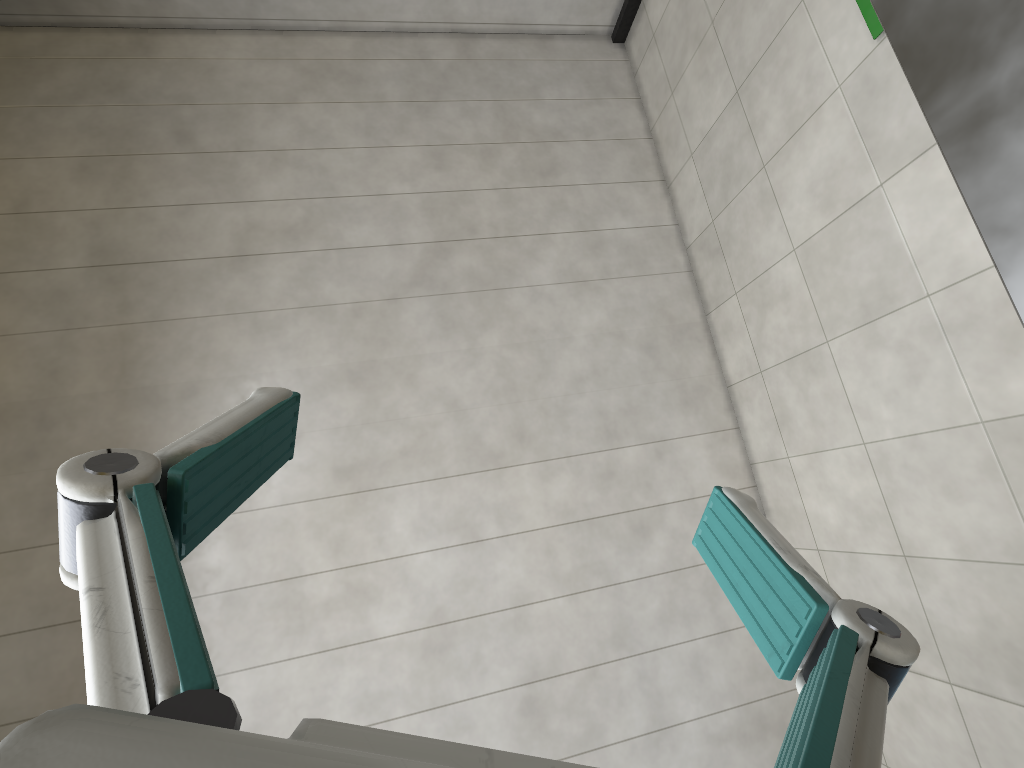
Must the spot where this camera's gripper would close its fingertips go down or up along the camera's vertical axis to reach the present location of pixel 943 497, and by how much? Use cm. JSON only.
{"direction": "down", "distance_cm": 23.9}

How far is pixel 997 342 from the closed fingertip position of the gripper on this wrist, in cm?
131.1

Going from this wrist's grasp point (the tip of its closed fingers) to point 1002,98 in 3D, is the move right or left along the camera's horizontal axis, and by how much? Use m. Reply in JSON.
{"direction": "right", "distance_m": 0.273}

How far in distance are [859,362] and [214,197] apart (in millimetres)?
2156

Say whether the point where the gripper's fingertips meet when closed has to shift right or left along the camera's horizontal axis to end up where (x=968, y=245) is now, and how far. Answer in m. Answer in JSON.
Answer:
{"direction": "right", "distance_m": 0.972}

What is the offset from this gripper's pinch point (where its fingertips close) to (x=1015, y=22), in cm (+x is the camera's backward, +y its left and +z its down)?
(-8.8, -27.0, -22.2)

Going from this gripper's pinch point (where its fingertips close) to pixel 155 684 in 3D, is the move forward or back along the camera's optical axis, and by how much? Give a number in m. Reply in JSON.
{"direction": "back", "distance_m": 0.107}

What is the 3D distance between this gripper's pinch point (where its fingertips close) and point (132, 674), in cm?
11.4

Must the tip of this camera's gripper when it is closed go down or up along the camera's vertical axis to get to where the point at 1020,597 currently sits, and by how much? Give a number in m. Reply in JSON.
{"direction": "down", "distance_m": 0.420}

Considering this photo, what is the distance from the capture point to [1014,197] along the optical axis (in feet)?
0.88

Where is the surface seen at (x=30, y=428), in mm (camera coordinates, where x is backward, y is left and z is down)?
(-1461, 1450, 134)

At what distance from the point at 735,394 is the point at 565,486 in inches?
29.61

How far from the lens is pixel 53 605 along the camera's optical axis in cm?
135.2

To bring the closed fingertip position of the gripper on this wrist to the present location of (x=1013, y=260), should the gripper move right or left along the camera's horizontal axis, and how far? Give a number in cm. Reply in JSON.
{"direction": "right", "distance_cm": 28.4}

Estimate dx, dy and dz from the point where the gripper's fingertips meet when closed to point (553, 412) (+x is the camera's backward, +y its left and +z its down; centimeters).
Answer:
(-156.9, -15.1, 7.2)

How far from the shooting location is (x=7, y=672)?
129.6 centimetres

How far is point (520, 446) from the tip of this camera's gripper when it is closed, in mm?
1528

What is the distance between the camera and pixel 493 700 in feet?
4.79

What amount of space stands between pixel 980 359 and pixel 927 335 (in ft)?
0.39

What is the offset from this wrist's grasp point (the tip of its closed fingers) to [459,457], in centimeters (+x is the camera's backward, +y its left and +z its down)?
(-147.2, 17.6, 21.9)
